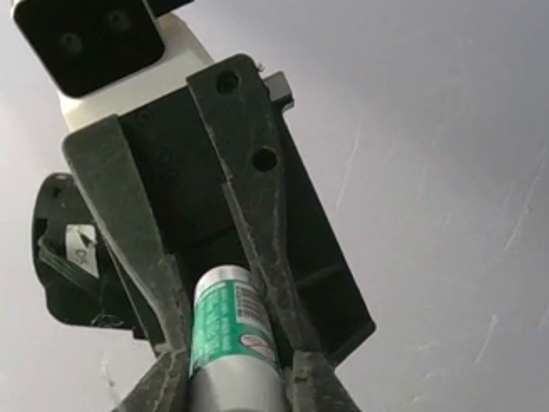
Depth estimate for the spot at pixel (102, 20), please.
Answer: 254 mm.
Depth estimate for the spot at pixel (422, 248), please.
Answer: 777 mm.
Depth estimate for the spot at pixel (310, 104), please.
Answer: 781 mm.
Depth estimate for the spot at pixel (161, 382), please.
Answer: 119 mm.
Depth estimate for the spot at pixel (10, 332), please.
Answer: 792 mm.
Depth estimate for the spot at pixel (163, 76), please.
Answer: 265 mm.
